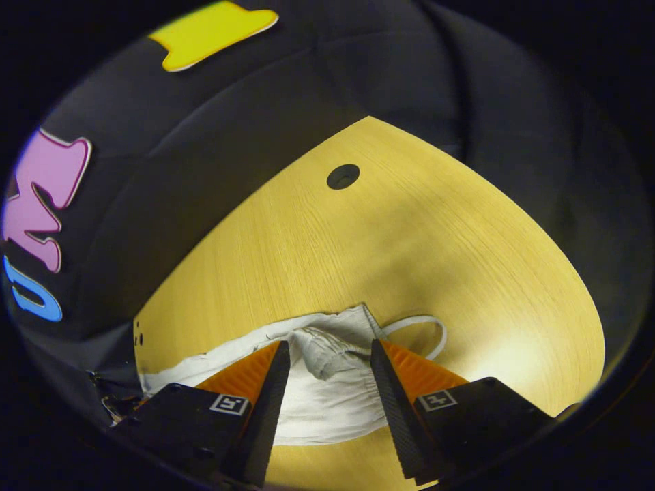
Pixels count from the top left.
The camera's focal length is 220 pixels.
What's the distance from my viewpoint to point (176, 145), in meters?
0.273m
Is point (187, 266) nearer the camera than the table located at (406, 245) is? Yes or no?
no
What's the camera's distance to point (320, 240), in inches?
11.3in
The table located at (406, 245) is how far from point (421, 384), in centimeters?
17.0cm
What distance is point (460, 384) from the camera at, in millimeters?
68mm
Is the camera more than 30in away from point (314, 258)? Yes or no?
no
